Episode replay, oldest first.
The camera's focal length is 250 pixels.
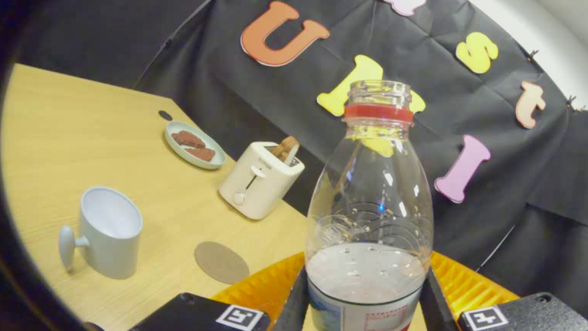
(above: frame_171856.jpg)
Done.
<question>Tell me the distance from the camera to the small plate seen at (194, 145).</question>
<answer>65.5 centimetres</answer>
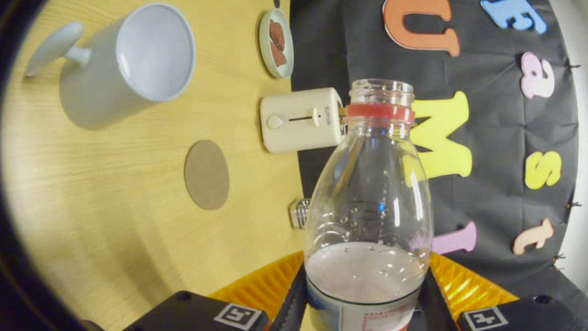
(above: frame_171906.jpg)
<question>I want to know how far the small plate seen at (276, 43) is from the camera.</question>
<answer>53.7 centimetres</answer>
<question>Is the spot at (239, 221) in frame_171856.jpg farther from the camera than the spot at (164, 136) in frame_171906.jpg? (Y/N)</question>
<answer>Y</answer>
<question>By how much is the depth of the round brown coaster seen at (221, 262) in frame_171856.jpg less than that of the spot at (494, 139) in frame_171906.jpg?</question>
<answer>38.0 centimetres</answer>
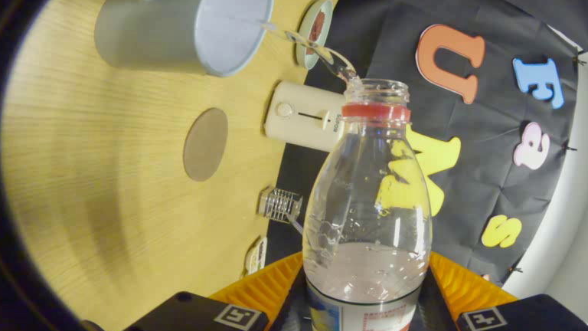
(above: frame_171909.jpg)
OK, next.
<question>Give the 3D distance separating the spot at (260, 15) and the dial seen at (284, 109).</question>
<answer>31.1 centimetres</answer>
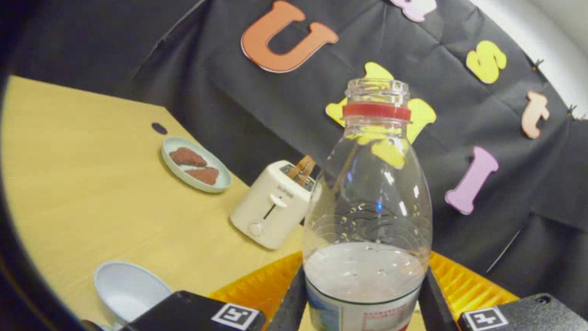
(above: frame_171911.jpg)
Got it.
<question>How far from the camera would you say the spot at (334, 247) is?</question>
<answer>9.6 centimetres</answer>
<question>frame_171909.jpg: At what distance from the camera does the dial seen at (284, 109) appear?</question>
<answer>43.9 centimetres</answer>
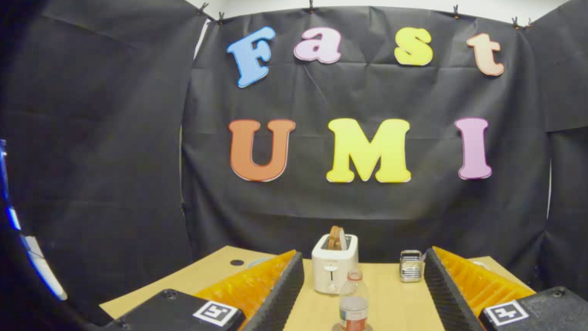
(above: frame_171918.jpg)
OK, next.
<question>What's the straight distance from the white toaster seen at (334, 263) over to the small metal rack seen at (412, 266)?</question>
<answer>27.3 centimetres</answer>
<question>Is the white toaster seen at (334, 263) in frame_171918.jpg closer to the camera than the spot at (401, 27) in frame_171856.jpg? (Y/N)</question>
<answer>Y</answer>
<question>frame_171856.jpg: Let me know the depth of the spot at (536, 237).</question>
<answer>63.7 centimetres</answer>
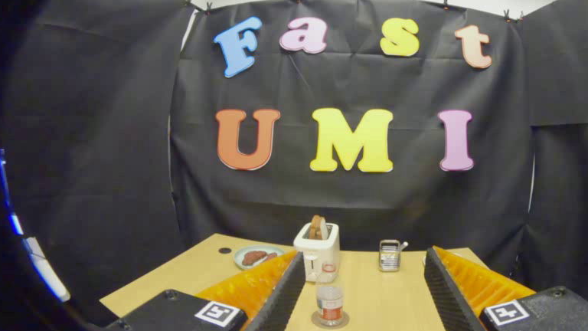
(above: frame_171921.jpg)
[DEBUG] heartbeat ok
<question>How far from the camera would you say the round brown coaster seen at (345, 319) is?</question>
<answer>49.8 centimetres</answer>
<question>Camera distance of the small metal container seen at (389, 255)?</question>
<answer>73.7 centimetres</answer>
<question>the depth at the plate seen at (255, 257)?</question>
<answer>85.8 centimetres</answer>
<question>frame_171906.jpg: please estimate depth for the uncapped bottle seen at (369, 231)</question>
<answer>9.1 centimetres</answer>
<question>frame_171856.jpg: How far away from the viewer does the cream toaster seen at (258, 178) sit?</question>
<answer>50.6 centimetres</answer>
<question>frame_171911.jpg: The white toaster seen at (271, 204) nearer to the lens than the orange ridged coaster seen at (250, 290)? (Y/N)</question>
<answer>N</answer>
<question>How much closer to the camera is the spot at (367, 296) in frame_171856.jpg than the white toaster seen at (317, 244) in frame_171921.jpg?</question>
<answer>59.7 centimetres</answer>
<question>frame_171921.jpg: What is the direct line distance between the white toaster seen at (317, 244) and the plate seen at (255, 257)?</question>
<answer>29.9 centimetres</answer>
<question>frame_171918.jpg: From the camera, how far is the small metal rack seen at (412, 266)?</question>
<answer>66.9 centimetres</answer>
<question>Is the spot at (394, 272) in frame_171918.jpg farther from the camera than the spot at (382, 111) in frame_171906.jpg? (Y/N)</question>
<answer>Y</answer>
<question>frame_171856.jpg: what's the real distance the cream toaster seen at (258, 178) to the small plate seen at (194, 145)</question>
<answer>26.9 centimetres</answer>
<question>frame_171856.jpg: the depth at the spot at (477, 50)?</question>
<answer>80.1 centimetres</answer>
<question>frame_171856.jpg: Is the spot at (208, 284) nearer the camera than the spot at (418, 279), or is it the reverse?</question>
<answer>the spot at (418, 279)</answer>
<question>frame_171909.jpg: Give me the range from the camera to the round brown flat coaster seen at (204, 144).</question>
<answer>30.4 centimetres</answer>
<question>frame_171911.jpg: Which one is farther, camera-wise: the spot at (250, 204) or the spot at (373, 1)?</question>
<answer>the spot at (373, 1)</answer>
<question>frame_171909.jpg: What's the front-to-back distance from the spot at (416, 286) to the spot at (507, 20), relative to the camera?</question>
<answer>50.1 centimetres</answer>
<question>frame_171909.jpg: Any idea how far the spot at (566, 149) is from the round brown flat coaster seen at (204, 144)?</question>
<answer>155.8 centimetres</answer>
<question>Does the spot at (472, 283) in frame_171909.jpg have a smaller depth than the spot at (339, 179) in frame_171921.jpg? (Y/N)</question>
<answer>Y</answer>
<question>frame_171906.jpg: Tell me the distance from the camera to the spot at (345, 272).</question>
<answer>9.3 centimetres</answer>
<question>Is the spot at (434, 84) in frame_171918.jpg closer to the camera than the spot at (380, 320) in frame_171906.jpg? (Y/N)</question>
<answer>N</answer>
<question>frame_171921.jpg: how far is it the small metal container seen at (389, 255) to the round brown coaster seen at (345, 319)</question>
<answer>32.6 centimetres</answer>
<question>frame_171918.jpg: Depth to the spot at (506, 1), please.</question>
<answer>79.7 centimetres</answer>
